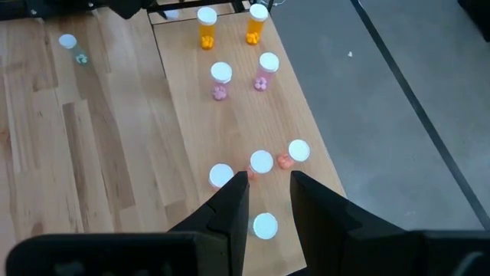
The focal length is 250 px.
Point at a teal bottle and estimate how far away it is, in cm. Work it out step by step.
Location: (266, 225)
Edges: (263, 213), (263, 239)
Size in the image = 239 − 213 = 26 px
Physical size ≈ 2.6 cm
Distance = focal length × physical size ÷ size in the image = 250 × 2.6 ÷ 26 = 25.0 cm
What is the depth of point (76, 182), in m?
0.432
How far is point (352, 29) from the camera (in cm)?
179.6
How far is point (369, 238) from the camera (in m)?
0.051
